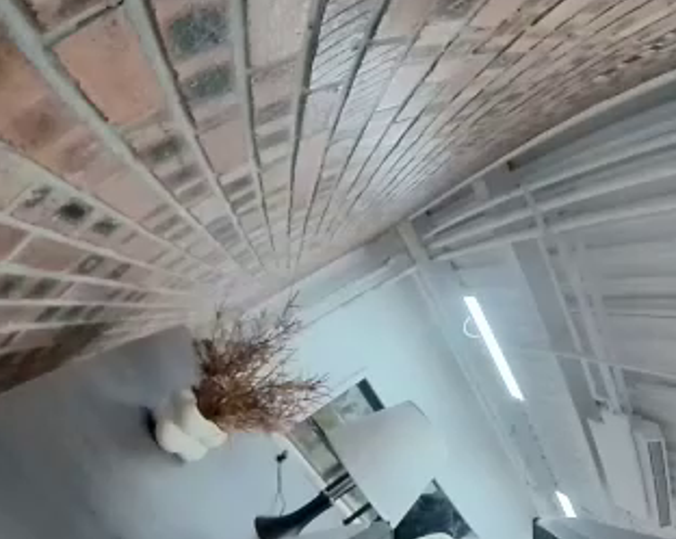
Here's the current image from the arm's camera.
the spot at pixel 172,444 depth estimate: 1.5 feet
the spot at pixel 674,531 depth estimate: 5.0 feet
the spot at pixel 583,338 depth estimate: 6.7 feet
